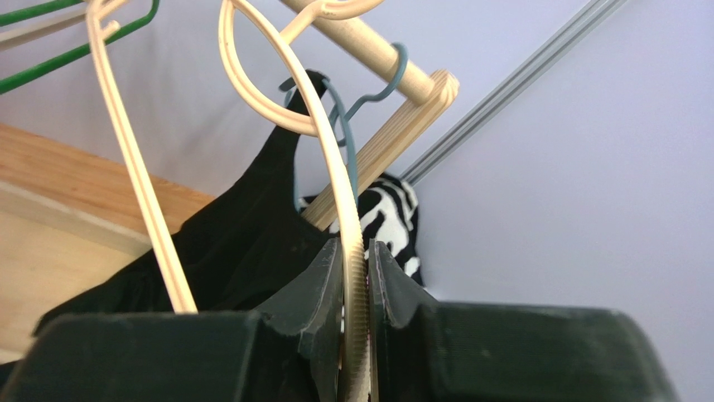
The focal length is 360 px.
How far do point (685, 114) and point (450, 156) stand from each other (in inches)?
14.96

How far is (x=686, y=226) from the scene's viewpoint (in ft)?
1.509

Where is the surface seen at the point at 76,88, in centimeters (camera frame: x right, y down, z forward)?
(-47.2, -19.0, 60.8)

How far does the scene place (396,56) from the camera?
312 mm

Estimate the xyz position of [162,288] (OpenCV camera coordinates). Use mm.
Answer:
(-296, 138, 555)

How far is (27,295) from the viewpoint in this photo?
503 millimetres

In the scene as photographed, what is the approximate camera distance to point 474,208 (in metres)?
0.697

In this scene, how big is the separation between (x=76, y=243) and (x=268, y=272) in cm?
41.4

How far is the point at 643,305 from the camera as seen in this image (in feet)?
1.557

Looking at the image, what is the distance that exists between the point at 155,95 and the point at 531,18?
680 mm

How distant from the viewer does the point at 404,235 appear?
0.711 metres

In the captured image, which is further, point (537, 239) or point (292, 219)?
point (537, 239)

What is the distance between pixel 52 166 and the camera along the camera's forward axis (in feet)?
2.104

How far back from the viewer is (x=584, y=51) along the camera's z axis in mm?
627

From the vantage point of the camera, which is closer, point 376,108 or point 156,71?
point 156,71

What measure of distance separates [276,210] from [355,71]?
1.211ft

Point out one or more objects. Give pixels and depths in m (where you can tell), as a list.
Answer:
- rack rail (369, 46): 0.304 m
- cream hanger (331, 159)

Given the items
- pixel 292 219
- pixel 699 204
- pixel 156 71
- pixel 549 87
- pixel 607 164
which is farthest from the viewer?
pixel 549 87
